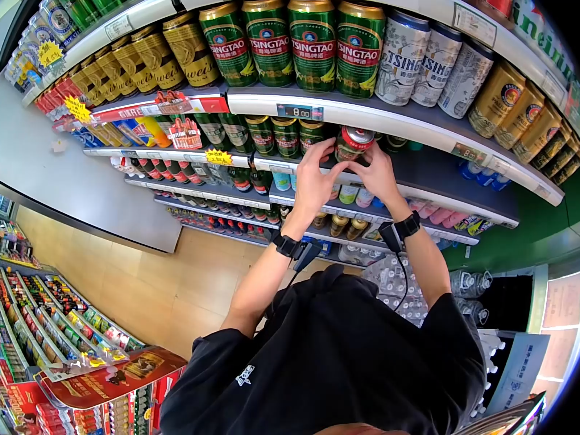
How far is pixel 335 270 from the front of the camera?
0.668 meters

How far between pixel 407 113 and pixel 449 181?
0.300 meters

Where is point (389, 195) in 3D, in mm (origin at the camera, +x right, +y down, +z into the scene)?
(206, -44, 429)

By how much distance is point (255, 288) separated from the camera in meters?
0.411

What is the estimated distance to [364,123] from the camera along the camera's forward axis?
0.323 m

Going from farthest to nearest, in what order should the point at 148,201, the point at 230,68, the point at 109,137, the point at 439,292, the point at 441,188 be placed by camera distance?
the point at 148,201 → the point at 109,137 → the point at 441,188 → the point at 439,292 → the point at 230,68

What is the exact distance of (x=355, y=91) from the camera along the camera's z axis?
1.023 feet

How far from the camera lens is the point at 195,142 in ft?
1.237

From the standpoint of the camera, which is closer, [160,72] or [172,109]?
[160,72]

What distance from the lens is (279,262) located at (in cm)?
42.8

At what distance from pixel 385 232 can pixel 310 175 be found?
0.199 meters

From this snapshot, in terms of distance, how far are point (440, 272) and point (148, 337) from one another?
7.057 feet

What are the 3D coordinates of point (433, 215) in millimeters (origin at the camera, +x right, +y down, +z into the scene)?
(530, -8, 703)

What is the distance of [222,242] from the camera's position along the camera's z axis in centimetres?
172.8

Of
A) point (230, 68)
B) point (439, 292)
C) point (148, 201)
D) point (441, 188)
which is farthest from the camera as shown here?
point (148, 201)

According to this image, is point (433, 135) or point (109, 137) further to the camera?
point (109, 137)

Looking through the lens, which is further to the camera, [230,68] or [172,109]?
[172,109]

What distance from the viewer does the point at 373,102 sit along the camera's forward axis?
314 millimetres

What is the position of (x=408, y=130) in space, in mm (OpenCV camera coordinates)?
(197, -139, 310)

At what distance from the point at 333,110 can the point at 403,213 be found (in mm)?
252

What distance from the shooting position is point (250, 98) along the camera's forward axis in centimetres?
34.6

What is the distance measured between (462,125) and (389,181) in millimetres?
207

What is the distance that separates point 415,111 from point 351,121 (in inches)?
4.92
